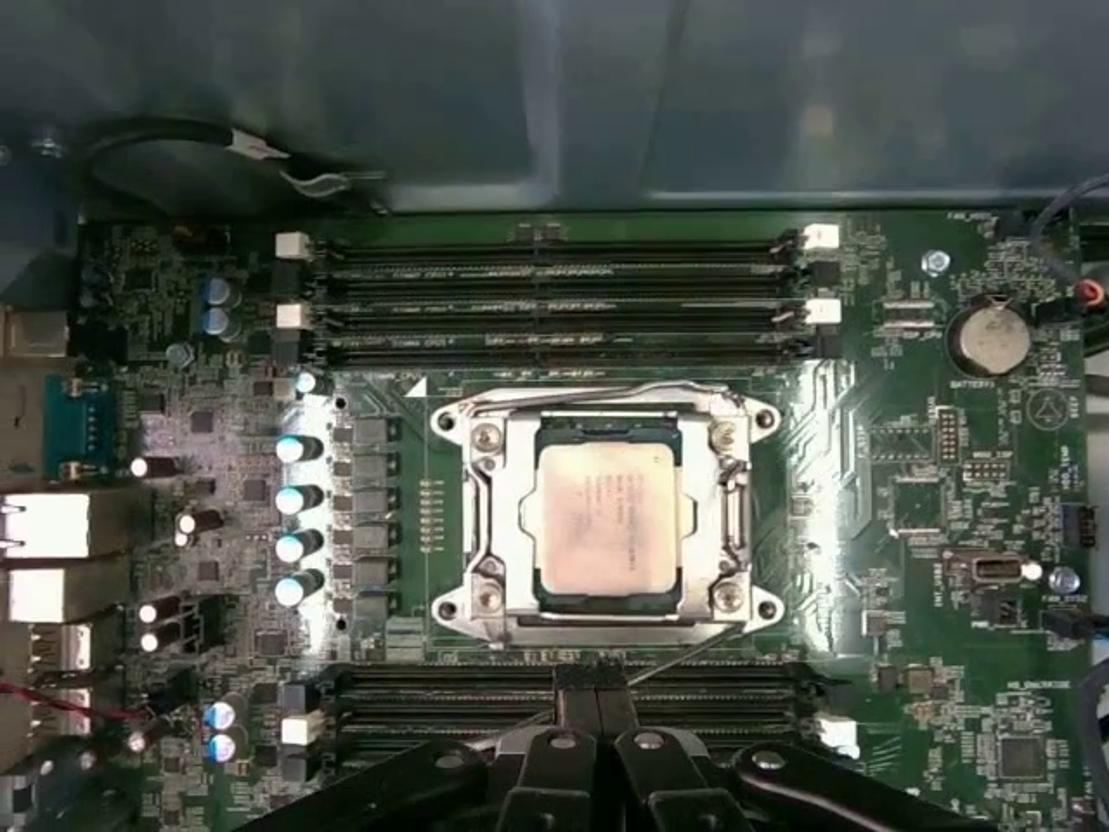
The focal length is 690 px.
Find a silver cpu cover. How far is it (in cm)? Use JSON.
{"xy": [610, 541], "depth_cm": 19.5}
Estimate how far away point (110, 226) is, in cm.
20.9
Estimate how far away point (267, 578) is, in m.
0.205
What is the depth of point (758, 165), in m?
0.179
